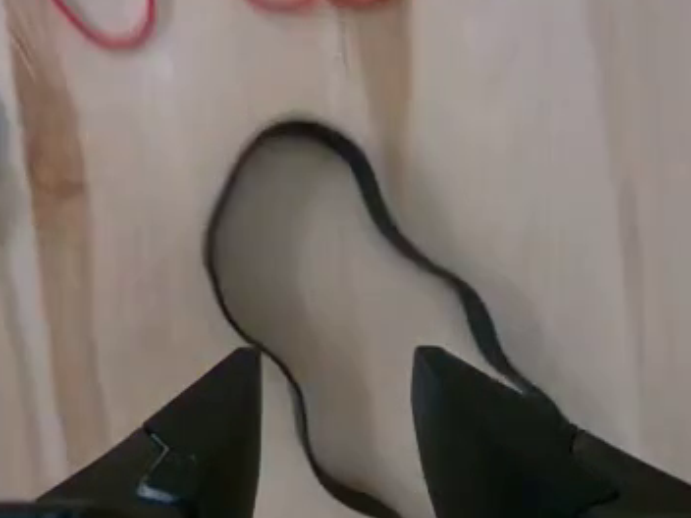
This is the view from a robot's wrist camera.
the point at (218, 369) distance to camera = 9.3 cm
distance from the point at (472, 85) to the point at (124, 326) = 12.8 cm
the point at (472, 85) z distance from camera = 20.2 cm
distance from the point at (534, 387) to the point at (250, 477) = 13.7 cm
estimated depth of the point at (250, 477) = 8.8 cm
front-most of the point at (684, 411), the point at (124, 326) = The point at (124, 326)
